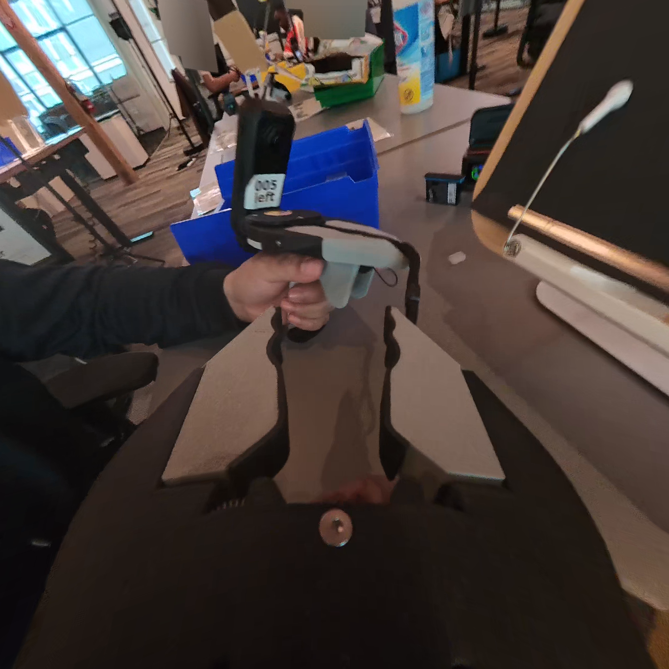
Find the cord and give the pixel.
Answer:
(414, 286)

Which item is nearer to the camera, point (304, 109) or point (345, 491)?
point (345, 491)

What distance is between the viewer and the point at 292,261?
22.7 centimetres

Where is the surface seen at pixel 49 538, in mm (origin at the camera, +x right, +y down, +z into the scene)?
(-297, 212, 292)

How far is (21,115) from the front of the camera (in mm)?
1637

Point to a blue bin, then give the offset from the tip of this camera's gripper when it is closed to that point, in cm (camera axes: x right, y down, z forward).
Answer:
[325,188], offset (-1.0, -15.8, 17.9)

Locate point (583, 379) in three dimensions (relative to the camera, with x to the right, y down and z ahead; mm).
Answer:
(192, 35, 217)

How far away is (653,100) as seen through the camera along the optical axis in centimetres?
14.5

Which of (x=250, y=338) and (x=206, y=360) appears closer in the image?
(x=250, y=338)

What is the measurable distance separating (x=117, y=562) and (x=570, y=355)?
0.973 ft

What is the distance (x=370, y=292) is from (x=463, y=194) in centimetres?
23.8

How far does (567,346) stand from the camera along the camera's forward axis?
0.777 ft

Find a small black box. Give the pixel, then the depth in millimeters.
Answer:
(443, 188), 406 millimeters

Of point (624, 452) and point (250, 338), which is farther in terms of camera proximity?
point (624, 452)

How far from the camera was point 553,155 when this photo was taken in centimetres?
18.6

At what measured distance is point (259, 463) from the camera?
6.8cm

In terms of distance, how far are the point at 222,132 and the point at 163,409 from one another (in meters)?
1.482

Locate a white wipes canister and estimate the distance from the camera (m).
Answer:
(414,58), 0.633 m

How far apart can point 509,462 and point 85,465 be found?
47.7 centimetres

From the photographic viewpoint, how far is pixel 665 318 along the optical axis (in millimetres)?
138

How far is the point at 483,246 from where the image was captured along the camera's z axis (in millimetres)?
342
